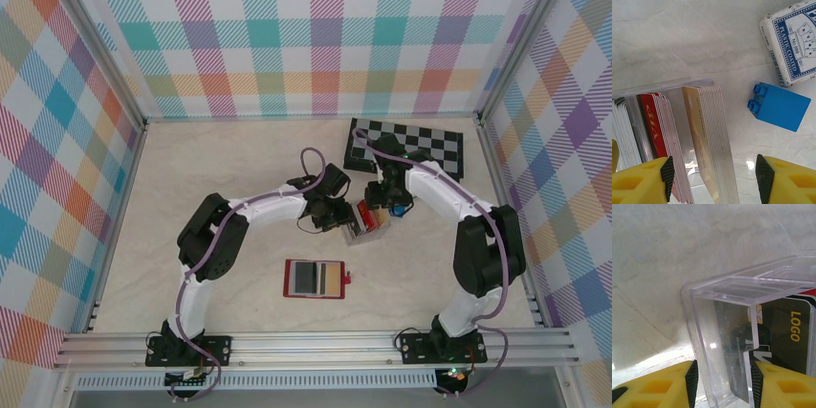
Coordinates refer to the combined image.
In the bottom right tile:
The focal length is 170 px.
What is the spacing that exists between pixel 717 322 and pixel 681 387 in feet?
0.191

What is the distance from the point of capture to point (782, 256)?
124 millimetres

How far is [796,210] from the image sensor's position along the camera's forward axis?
11.8cm

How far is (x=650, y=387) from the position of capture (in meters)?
0.069

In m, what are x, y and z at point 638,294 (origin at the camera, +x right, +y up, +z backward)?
(-0.039, 0.006, -0.089)

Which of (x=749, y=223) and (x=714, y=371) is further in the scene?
(x=714, y=371)

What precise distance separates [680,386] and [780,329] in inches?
1.89

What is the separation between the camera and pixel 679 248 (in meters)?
0.091

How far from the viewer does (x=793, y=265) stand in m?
0.116

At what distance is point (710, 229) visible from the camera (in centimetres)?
9.5

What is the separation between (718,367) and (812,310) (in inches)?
3.43

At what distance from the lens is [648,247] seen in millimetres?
85

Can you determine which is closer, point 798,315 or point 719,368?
point 798,315

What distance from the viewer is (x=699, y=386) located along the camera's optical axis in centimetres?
12.6

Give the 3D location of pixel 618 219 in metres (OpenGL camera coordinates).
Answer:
(-0.043, 0.039, -0.077)

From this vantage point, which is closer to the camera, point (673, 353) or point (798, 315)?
point (798, 315)

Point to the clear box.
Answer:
(717,289)

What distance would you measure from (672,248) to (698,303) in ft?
0.116
